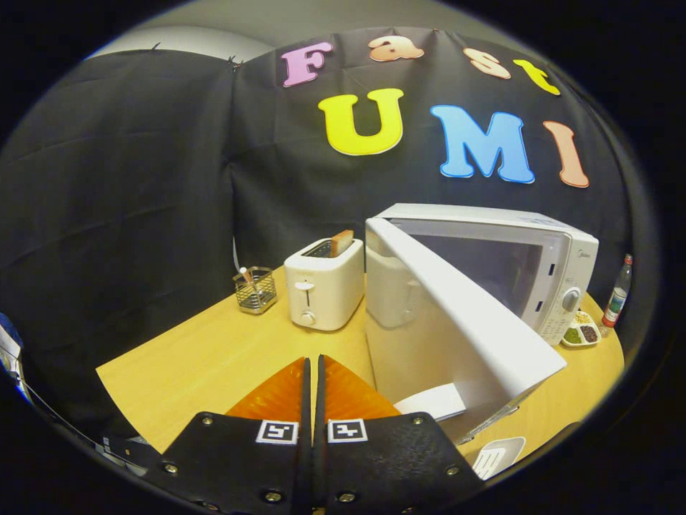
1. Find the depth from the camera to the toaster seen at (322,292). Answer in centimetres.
42
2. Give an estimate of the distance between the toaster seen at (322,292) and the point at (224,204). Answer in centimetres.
72
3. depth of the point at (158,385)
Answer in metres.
0.26
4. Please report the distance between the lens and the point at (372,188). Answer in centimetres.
76
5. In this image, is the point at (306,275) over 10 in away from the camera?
Yes.
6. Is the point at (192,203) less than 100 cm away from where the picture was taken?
Yes.
